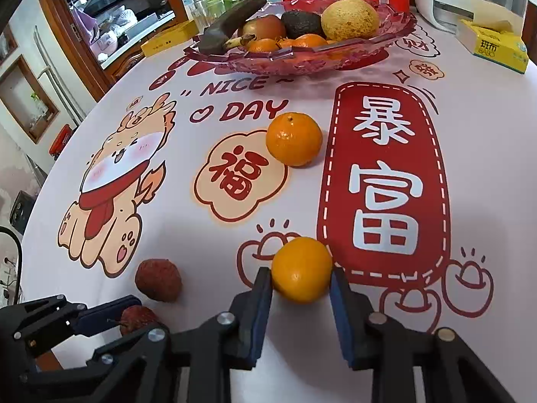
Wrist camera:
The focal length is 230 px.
How far should the jaws open to grab the orange at (302, 266) in metres?
0.03 m
Where along the depth axis is the yellow tissue box at (184, 31), counting from the camera in metres?
0.43 m
